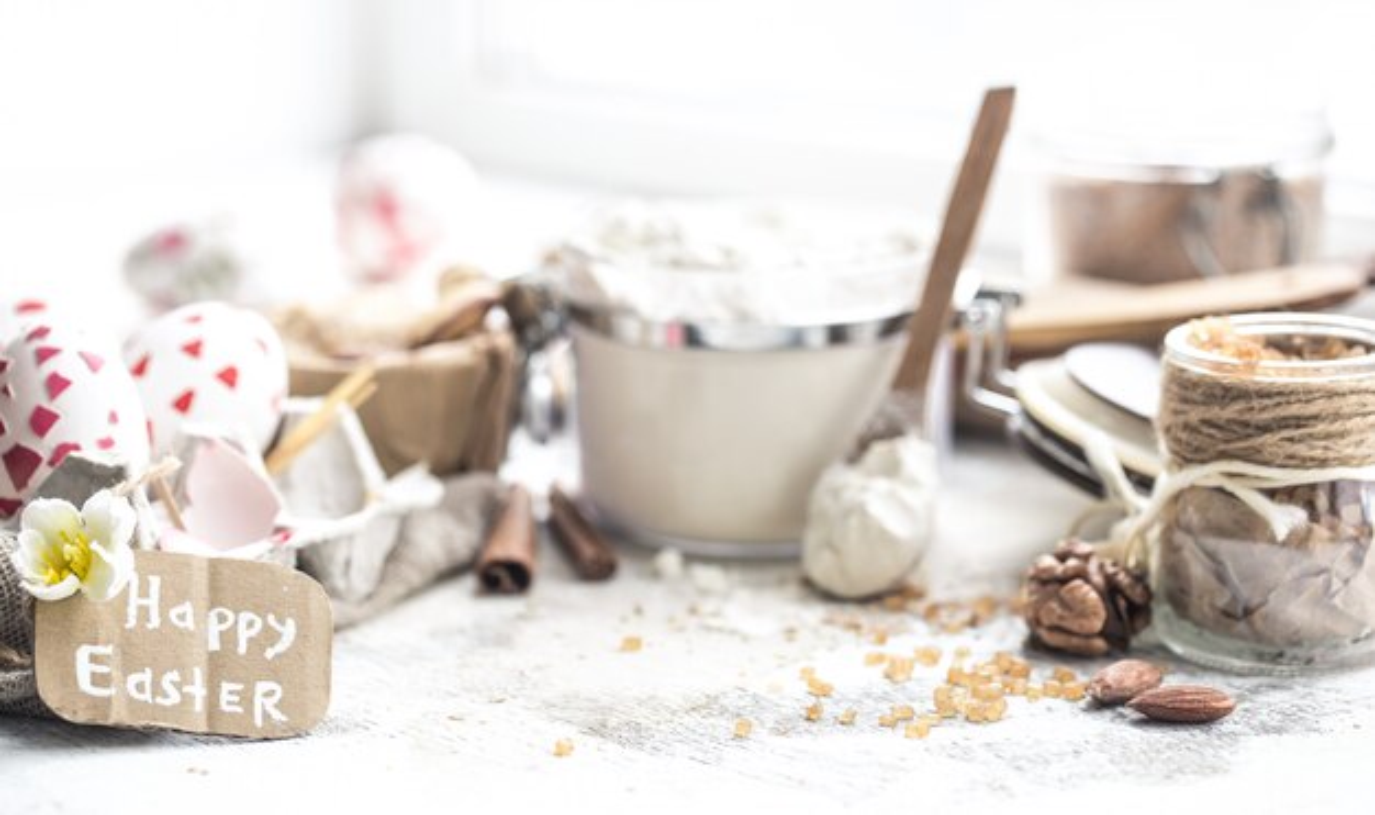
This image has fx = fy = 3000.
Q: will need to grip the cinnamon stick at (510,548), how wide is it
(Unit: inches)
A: 0.5 inches
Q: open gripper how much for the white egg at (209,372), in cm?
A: 4.2 centimetres
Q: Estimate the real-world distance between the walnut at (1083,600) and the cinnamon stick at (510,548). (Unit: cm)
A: 16.1 centimetres
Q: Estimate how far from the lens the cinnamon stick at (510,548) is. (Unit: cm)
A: 81.6 centimetres
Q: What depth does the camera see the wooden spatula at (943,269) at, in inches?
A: 32.7 inches
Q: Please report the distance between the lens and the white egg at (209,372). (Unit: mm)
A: 766 millimetres
